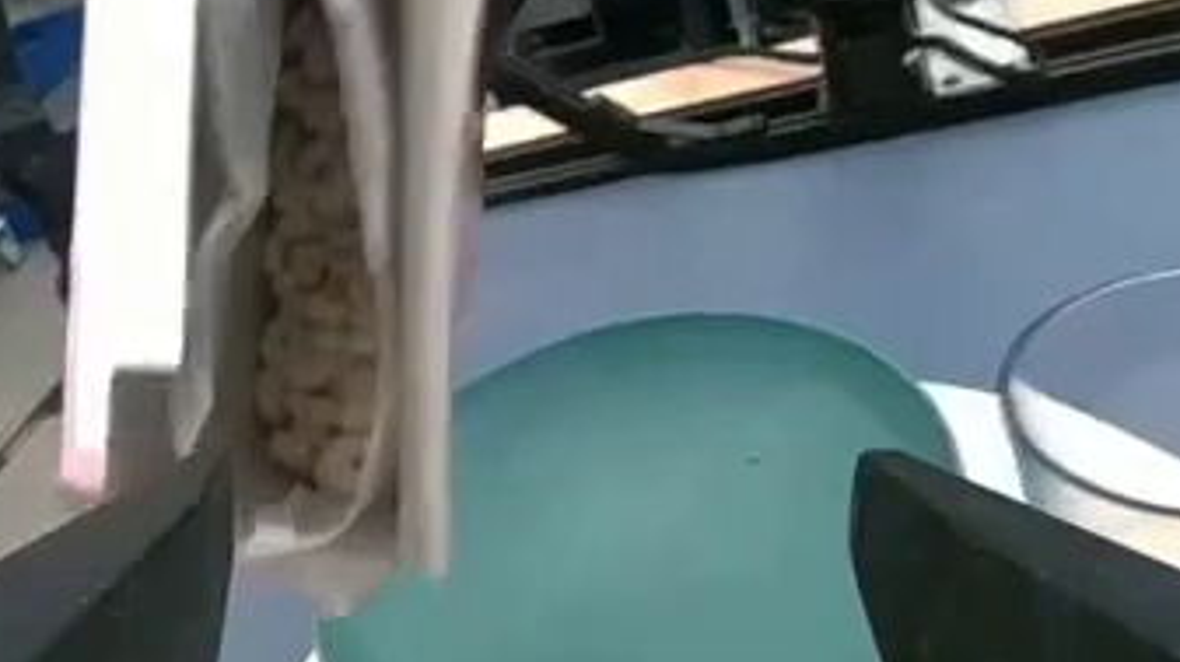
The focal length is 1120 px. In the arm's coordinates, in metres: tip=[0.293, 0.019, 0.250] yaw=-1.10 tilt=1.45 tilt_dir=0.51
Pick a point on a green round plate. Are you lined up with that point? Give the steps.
Green round plate: pixel (653, 555)
Where the gripper would land if lowered straight down: below the image
Gap right in the image ≈ -0.009 m
Gap up in the image ≈ 0.264 m
Image right, in the arm's axes = (cos(yaw), sin(yaw)) = (cos(-1.10), sin(-1.10)) = (0.454, -0.891)
Image up, in the arm's axes = (-sin(yaw), cos(yaw)) = (0.891, 0.454)
Move = gap right × image right + gap up × image up = -0.009 × (0.454, -0.891) + 0.264 × (0.891, 0.454) = (0.231, 0.128) m
Goal = tip + move = (0.293, 0.019) + (0.231, 0.128) = (0.524, 0.147) m
Length of the move = √(0.231² + 0.128²) = 0.264 m
Lined up (within 0.02 m)? 0.264 ≥ 0.02, so no
